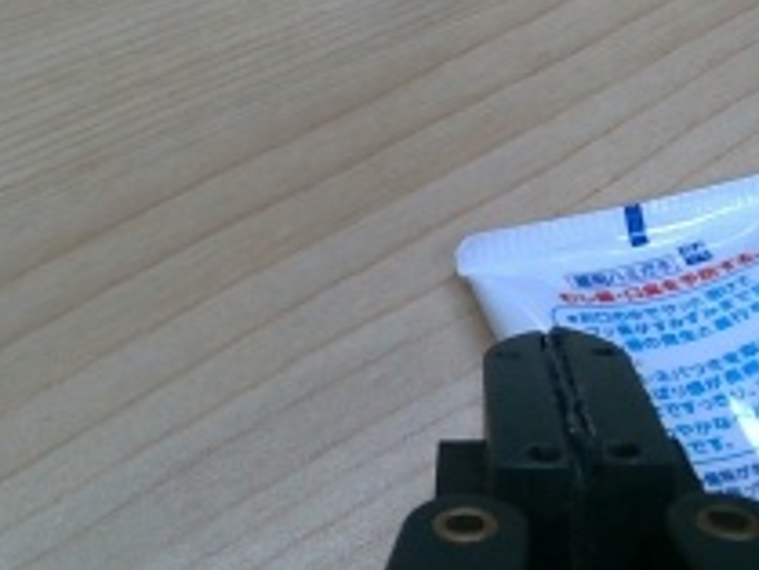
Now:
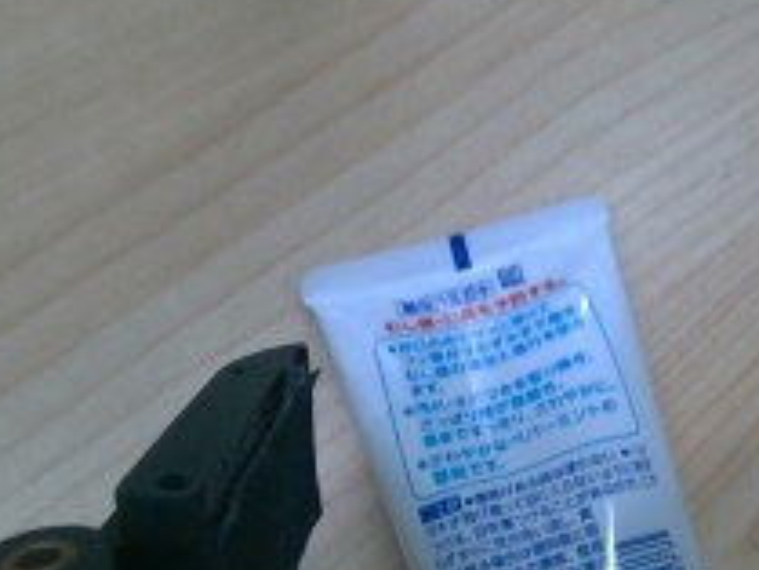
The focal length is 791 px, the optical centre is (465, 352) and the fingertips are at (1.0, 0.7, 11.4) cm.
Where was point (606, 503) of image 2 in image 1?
out of view
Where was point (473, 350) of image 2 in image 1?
[665, 324]
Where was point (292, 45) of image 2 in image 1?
[452, 18]
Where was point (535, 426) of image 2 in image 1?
out of view
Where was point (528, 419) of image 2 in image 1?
[751, 394]
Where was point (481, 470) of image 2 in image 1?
[705, 448]
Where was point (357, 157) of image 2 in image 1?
[518, 128]
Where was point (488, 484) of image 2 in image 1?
[718, 464]
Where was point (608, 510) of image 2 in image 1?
out of view
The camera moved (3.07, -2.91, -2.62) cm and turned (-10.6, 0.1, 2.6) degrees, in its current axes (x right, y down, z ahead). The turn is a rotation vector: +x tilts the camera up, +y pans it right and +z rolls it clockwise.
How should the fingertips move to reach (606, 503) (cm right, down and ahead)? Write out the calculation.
Same point in image 1: out of view, so can't triangulate
Depth: about 13.0 cm
Right of the camera = (x - centre x) * depth / focal length = (606 - 465) * 13.0 / 791 = 2.3 cm
Down from the camera = (y - centre y) * depth / focal length = (503 - 352) * 13.0 / 791 = 2.5 cm
From the fingertips = (right, down, depth) - fingertips = (2.3, 2.5, 13.0) - (1.0, 0.7, 11.4) = (1.3, 1.8, 1.6) cm
Would closing now pinch that exact spot? no
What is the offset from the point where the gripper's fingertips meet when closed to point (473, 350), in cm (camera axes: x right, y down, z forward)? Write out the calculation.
Same point in image 1: (665, 324)
Lens distortion: small
Corrected for the turn = (665, 324) rotated by (10.6, -0.1, -2.6) degrees = (664, 166)
Parallax in x = 664 - 473 = 191 px
Pixels from centre = 664 - 465 = 199 px
Depth = (focal length * move right - pixels from centre * move ahead) / parallax = (791 * 3.07 - 199 * (-2.62)) / 191 = (2428.37 - (-521.38)) / 191 = 2949.75 / 191 = 15.4 cm
Right of the camera = (x - centre x) * depth / focal length = (473 - 465) * 15.4 / 791 = 0.2 cm
Down from the camera = (y - centre y) * depth / focal length = (350 - 352) * 15.4 / 791 = 0.0 cm
From the fingertips = (right, down, depth) - fingertips = (0.2, 0.0, 15.4) - (1.0, 0.7, 11.4) = (-0.8, -0.7, 4.0) cm
Would closing now pinch that exact spot? no
